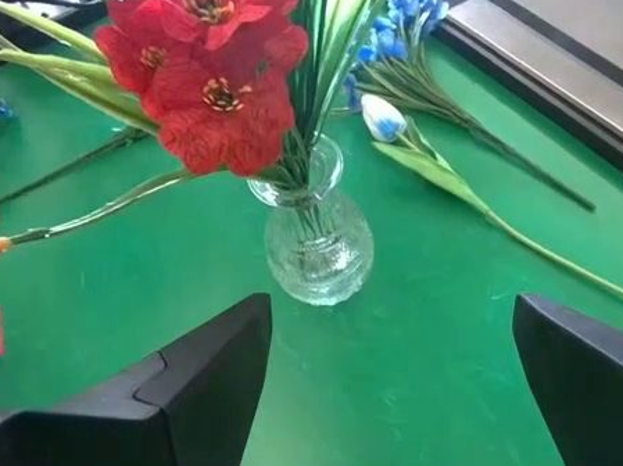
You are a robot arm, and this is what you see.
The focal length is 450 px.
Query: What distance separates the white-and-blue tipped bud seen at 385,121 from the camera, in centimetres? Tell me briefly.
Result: Looking through the camera, the white-and-blue tipped bud seen at 385,121 is about 39.1 cm away.
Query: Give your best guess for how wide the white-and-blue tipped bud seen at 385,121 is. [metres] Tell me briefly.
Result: For the white-and-blue tipped bud seen at 385,121, the width is 0.029 m.
